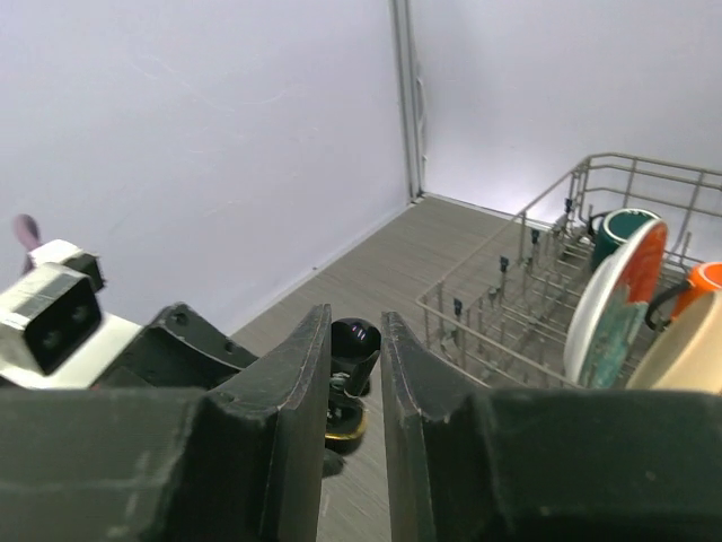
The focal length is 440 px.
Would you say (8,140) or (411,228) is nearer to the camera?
(8,140)

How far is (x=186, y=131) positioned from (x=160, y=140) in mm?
39

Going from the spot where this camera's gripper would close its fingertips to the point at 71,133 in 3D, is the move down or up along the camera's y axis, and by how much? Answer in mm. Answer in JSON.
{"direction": "up", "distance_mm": 182}

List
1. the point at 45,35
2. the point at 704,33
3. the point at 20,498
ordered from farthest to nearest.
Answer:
the point at 704,33 > the point at 45,35 > the point at 20,498

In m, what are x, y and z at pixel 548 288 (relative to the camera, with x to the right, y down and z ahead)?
(0.281, 0.027, 0.664)

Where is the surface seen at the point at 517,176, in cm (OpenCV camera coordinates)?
(29.4, -17.8, 83.7)

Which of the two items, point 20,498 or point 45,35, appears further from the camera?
point 45,35

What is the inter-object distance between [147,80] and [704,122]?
0.738 metres

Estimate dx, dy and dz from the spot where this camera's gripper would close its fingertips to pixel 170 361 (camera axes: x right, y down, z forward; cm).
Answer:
(-10.4, 3.3, 9.6)

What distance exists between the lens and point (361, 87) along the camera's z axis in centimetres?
82.2

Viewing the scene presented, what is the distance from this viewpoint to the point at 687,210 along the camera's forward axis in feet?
2.121

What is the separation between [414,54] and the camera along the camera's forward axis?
33.60 inches

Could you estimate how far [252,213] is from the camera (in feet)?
2.458

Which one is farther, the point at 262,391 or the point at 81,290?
the point at 81,290

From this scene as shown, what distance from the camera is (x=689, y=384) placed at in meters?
0.331

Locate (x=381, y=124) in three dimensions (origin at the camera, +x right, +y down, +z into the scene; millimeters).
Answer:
(39, -294, 893)

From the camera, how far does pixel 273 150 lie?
735 mm

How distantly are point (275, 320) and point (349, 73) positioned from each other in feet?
1.490

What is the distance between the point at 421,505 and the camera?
0.196 ft

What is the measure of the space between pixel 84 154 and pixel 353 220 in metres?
0.514

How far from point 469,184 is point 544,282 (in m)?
0.338

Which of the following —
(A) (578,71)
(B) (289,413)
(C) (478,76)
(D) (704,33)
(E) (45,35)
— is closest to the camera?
(B) (289,413)

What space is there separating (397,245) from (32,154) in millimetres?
565

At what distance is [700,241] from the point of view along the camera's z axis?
25.94 inches

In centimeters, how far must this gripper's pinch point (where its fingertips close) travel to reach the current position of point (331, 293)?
61.1

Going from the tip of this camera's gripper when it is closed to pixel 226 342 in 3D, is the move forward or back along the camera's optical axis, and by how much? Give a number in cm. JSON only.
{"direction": "forward", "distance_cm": 10.5}

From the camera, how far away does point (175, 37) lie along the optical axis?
57.0 cm
